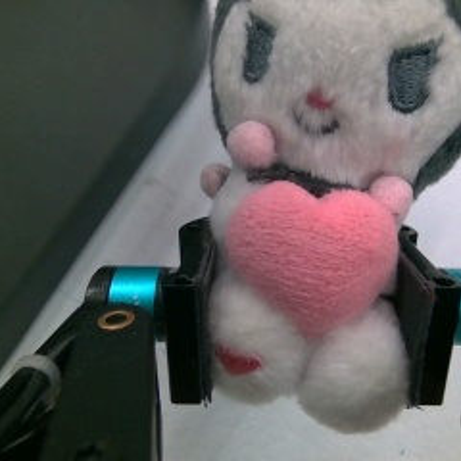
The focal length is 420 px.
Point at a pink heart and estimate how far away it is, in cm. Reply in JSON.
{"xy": [312, 246], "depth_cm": 7.5}
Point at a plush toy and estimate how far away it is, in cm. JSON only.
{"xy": [350, 79], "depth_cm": 7.6}
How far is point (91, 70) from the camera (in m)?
0.202
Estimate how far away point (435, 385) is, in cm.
7.9
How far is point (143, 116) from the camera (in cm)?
16.7
